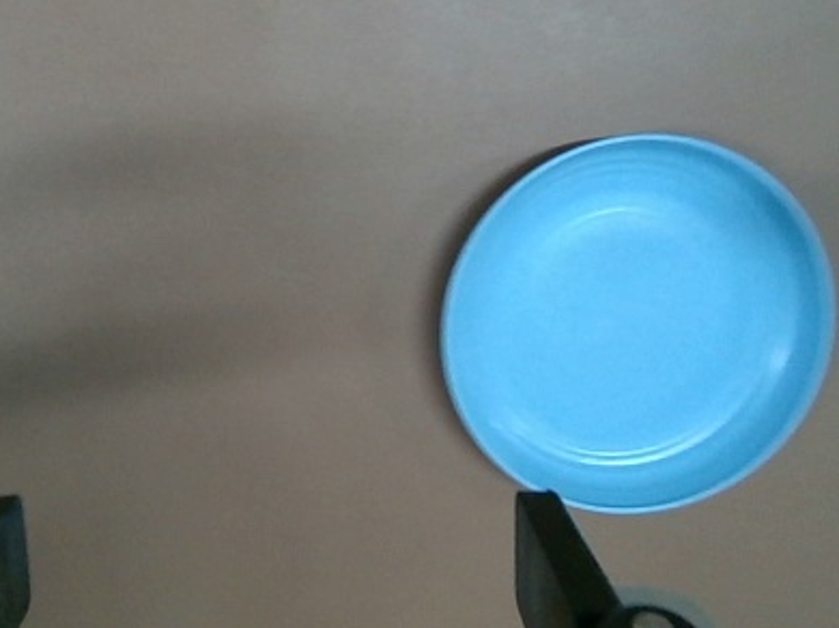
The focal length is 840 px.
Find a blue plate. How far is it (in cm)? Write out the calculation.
Position in the image: (640, 304)
Edge pixels: (442, 323), (833, 323)
Apparent size = 833 - 442 = 391 px
Real size ~ 19.8 cm
Depth = focal length * real size / apparent size = 840 * 19.8 / 391 = 42.5 cm
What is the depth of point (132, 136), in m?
0.425
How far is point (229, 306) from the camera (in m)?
0.437
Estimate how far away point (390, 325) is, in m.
0.440
